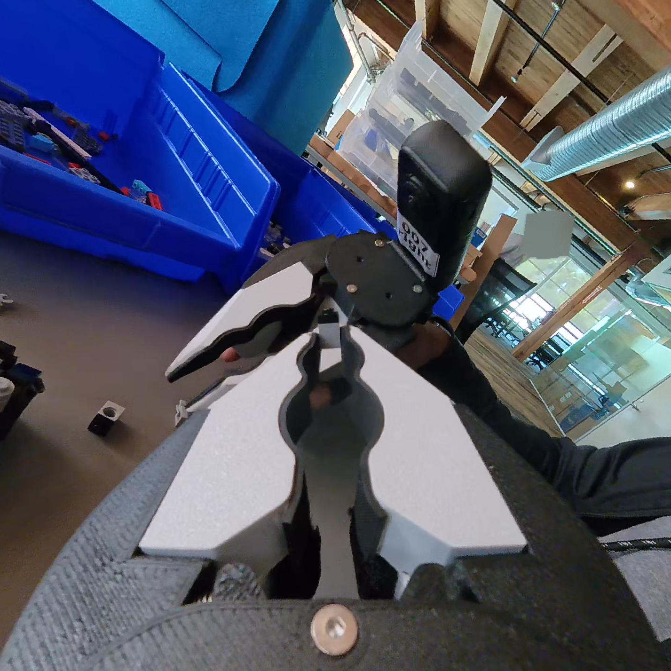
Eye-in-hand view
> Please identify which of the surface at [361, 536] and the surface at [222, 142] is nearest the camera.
surface at [361, 536]
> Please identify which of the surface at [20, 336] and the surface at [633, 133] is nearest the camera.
surface at [20, 336]
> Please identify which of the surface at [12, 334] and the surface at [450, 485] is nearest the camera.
surface at [450, 485]
